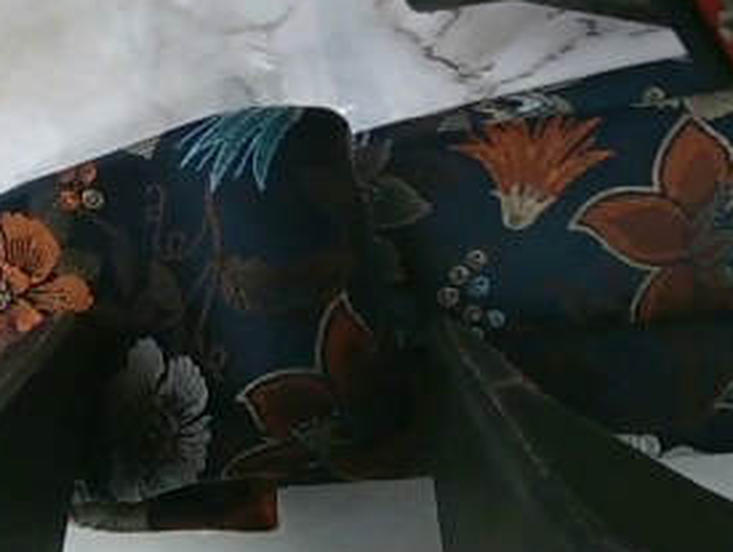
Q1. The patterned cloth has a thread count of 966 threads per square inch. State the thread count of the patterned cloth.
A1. 966 threads per square inch

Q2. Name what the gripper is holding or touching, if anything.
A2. Dark floral fabric

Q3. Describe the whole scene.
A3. A dark navy cloth with orange, grey and teal flowers and leaves lies bunched across a white surface with dark marble-like veins. Dark gripper fingers reach in from the lower part of the view, and the cloth is raised in a fold between them.

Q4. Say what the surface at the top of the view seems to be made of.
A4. It seems to be white marble or a material printed to look like it.

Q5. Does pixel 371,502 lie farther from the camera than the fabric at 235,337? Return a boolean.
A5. True

